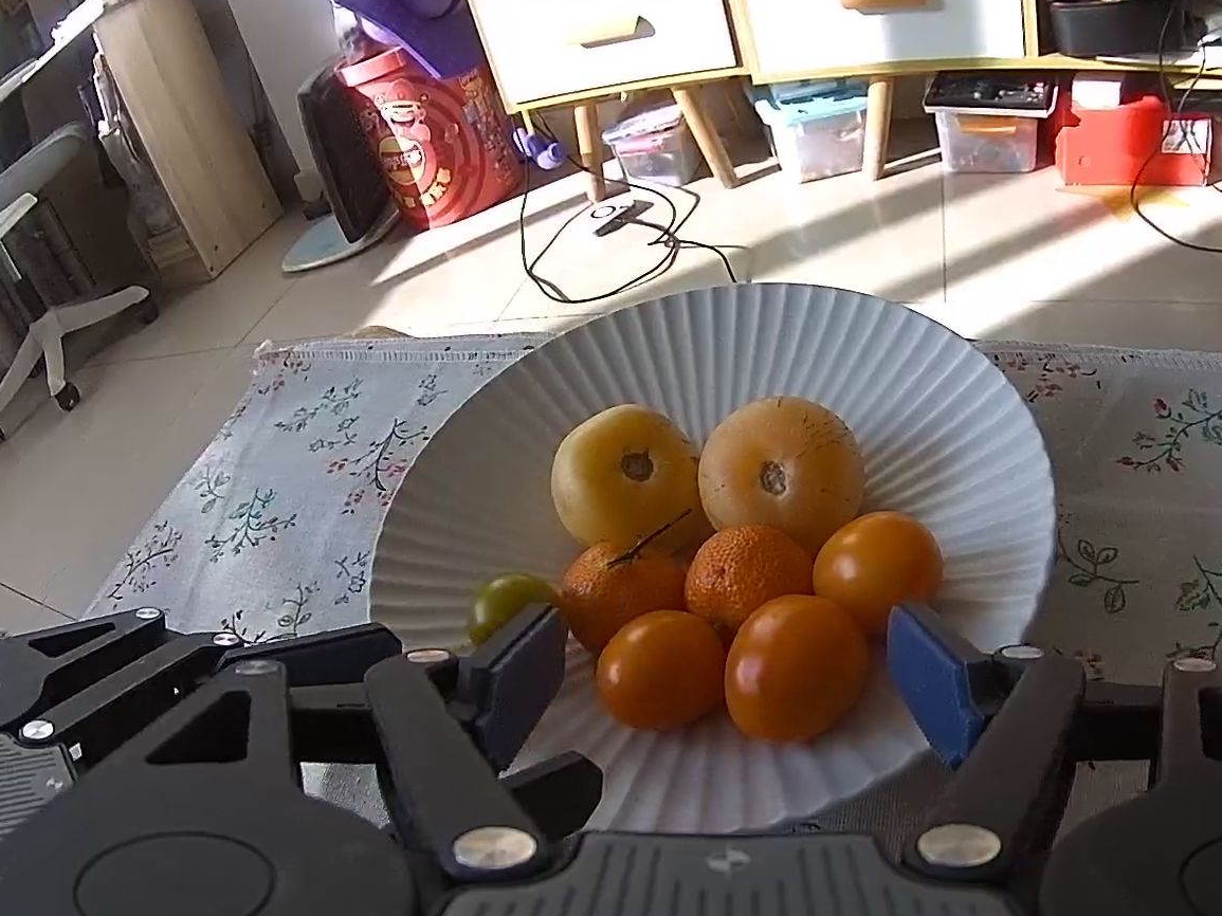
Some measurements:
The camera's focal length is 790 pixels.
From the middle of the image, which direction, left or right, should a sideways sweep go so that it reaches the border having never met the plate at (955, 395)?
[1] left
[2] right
1
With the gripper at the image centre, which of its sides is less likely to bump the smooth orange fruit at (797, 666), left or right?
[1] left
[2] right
1
